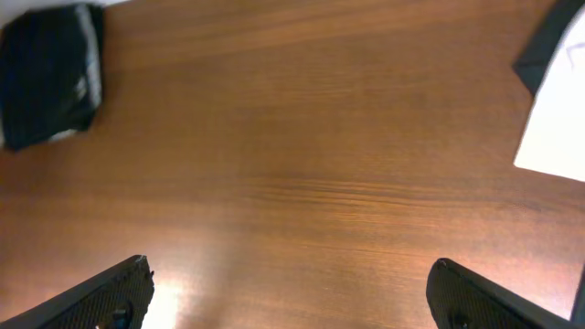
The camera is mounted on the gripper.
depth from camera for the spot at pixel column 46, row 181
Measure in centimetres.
68.6
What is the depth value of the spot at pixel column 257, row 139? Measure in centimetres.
51.9
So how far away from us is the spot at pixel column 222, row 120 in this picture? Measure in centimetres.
54.5
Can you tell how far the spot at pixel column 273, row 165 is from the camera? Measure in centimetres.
50.6
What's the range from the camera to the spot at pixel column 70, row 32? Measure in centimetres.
61.8
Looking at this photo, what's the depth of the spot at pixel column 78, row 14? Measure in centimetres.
61.6
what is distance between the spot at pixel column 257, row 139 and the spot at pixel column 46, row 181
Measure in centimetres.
54.5
